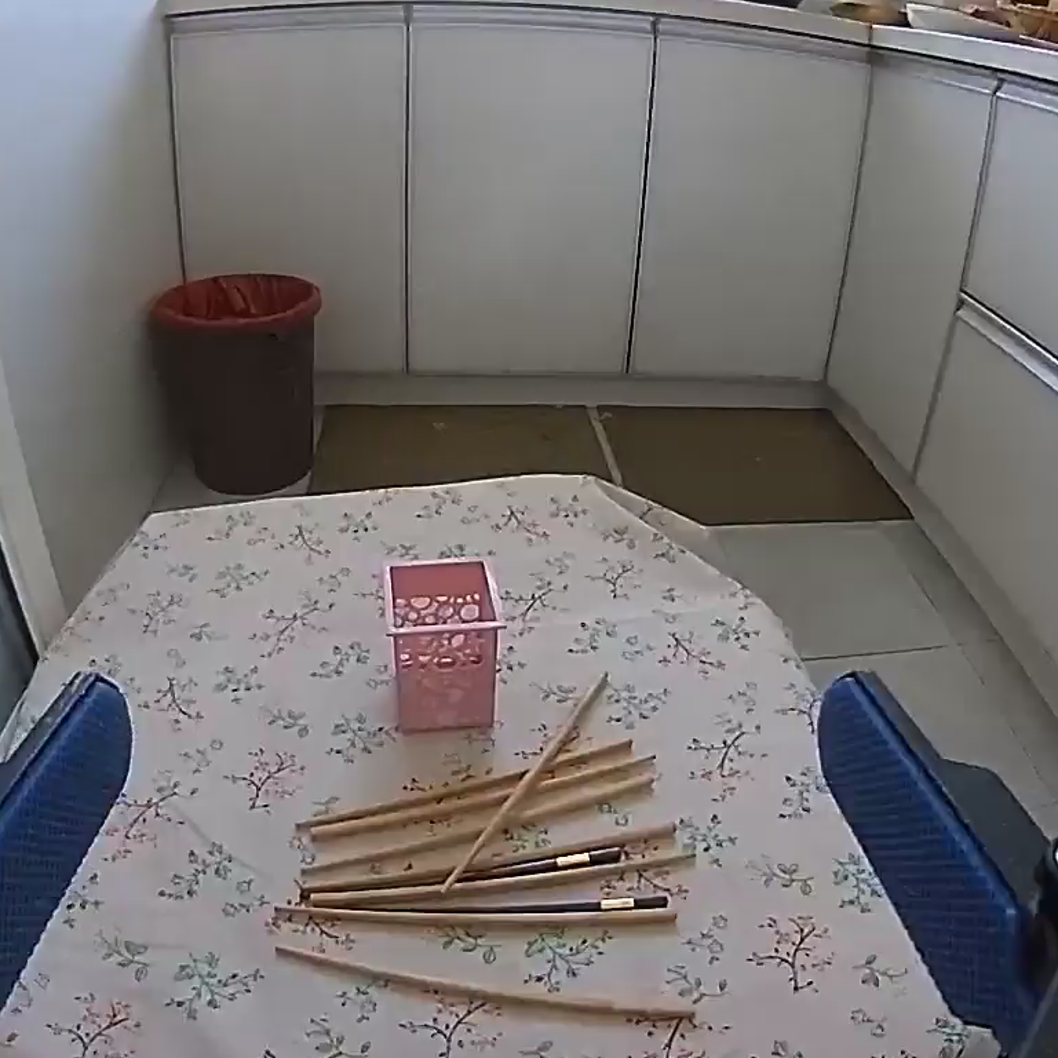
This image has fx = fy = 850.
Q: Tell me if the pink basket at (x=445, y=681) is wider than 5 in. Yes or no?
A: No.
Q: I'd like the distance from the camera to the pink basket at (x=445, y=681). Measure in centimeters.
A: 56 cm.
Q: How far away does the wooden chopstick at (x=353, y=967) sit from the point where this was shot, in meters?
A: 0.41 m.
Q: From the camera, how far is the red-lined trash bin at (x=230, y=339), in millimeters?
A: 1178 mm.
